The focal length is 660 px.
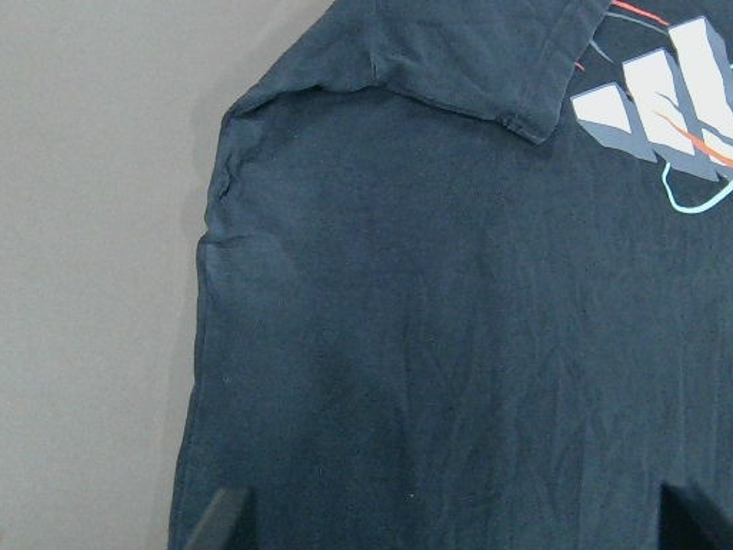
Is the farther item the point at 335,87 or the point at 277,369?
the point at 335,87

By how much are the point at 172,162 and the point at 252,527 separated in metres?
0.219

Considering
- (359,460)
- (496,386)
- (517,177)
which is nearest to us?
(359,460)

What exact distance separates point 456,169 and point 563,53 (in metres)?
0.106

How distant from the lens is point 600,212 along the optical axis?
38.2 cm

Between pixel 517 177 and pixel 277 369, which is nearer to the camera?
pixel 277 369

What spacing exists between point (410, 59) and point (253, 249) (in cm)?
13.6

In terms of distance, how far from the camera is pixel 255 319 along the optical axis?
1.022 ft

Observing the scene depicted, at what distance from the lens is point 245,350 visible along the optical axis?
0.308 meters

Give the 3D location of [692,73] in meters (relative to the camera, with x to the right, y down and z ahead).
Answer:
(0.217, -0.135, 0.429)

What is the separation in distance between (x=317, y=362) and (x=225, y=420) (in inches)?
1.91

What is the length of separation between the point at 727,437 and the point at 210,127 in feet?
1.077

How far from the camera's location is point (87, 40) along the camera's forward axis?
31.7 cm

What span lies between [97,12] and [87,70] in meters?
0.031

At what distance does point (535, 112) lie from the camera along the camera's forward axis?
371mm

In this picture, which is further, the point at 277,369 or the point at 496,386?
the point at 496,386

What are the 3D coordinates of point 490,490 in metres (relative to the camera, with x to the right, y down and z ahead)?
(0.061, 0.105, 0.325)

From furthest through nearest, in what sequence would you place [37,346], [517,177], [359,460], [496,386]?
1. [517,177]
2. [496,386]
3. [359,460]
4. [37,346]

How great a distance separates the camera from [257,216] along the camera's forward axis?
32.1 centimetres

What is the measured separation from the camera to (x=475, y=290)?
0.347m

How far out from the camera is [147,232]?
30.9 cm

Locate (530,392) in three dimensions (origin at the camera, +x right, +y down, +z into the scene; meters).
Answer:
(0.085, 0.061, 0.343)

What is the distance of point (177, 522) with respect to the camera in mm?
286
